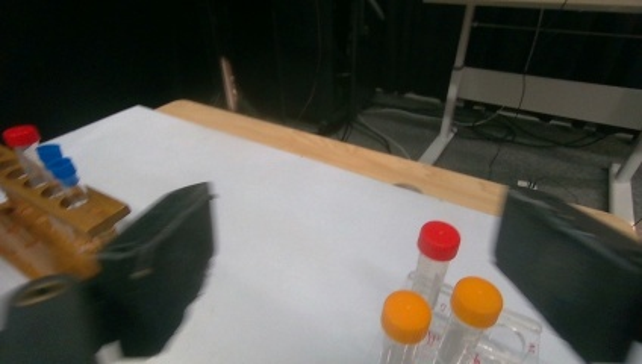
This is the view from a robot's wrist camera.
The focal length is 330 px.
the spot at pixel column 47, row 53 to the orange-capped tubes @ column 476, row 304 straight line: 53.0 inches
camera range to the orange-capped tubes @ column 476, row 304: 5.7 inches
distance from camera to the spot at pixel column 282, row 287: 11.7 inches
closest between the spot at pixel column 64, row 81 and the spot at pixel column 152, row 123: The spot at pixel column 152, row 123
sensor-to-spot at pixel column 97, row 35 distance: 45.2 inches
